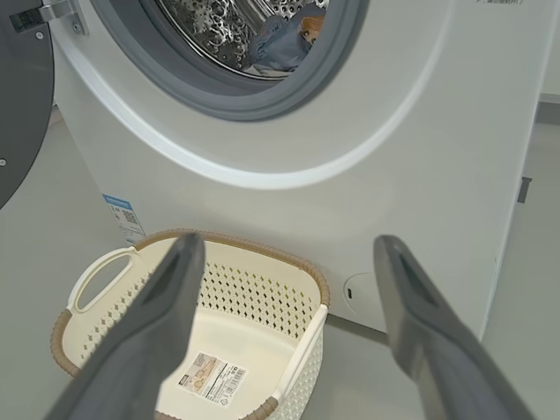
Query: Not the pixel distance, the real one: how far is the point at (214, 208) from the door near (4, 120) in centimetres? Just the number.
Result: 24.7
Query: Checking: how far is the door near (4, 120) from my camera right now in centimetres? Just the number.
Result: 43.7
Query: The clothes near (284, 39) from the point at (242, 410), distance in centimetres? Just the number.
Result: 43.0
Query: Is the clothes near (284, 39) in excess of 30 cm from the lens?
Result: yep
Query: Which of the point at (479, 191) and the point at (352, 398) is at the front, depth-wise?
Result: point at (479, 191)
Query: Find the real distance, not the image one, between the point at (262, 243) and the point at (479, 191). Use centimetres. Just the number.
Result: 26.9
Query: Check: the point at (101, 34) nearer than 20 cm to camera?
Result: nope
